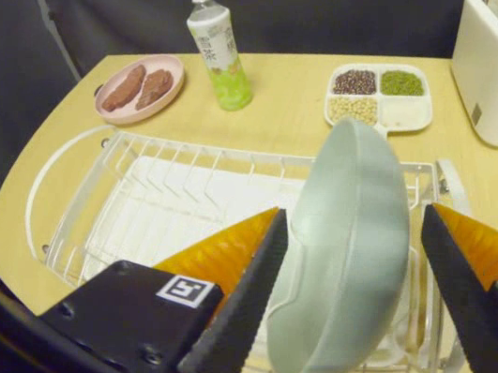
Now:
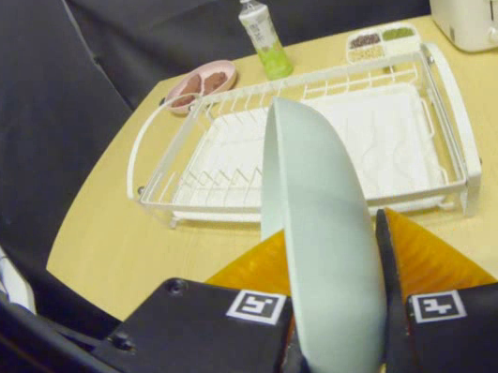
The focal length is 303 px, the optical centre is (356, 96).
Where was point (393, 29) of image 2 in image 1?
[397, 72]
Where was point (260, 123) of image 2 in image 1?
[188, 190]
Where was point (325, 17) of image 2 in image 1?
[312, 25]
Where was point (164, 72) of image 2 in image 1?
[117, 43]
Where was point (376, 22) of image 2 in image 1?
[378, 51]
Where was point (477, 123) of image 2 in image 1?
hidden
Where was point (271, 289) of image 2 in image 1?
on the gripper
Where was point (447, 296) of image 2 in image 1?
on the gripper
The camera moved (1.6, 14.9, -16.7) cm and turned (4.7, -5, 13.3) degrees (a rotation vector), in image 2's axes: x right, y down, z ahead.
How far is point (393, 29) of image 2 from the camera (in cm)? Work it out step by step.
In image 1: (397, 72)
Lens distortion: too large to triangulate
Depth ~ 72.2 cm
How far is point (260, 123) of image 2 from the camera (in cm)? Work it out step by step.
In image 1: (188, 190)
Lens distortion: too large to triangulate
Depth ~ 49.2 cm
